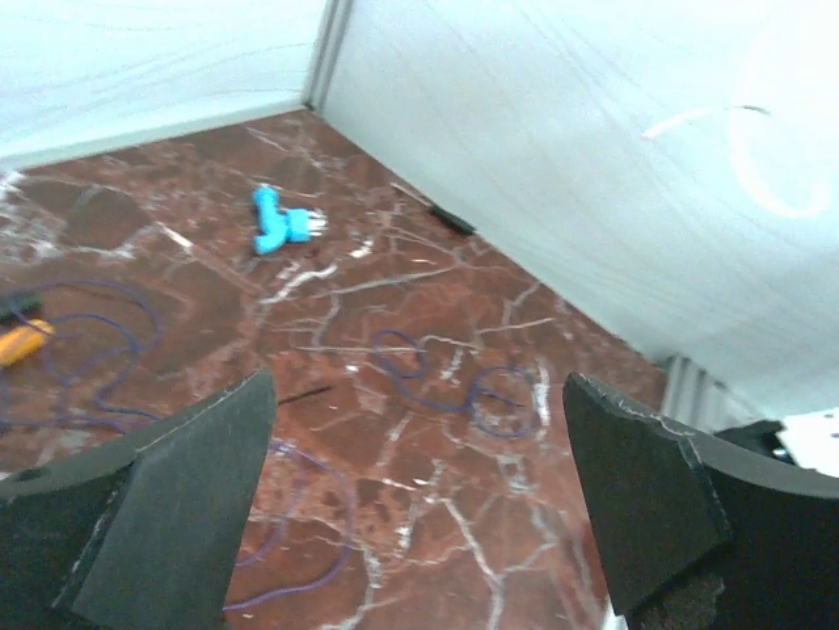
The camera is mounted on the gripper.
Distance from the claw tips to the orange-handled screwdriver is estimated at 378 mm.
